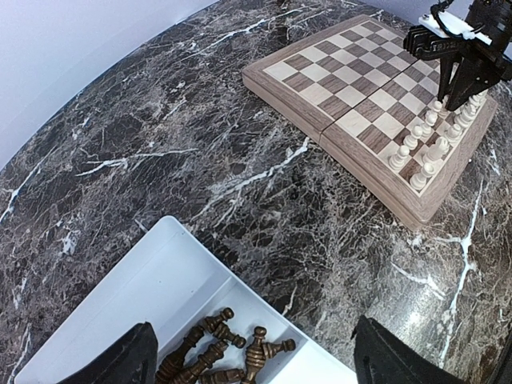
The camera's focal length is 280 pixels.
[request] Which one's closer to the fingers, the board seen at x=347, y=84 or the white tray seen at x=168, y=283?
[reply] the white tray
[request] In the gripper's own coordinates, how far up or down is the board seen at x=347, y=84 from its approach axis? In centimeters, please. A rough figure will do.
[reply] up by 8 cm
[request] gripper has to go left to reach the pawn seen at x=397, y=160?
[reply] no
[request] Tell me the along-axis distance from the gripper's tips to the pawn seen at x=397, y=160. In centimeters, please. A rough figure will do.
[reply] 18 cm
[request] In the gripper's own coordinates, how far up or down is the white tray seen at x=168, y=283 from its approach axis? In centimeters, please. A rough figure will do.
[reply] down by 9 cm
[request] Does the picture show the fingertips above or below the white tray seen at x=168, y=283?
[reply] below
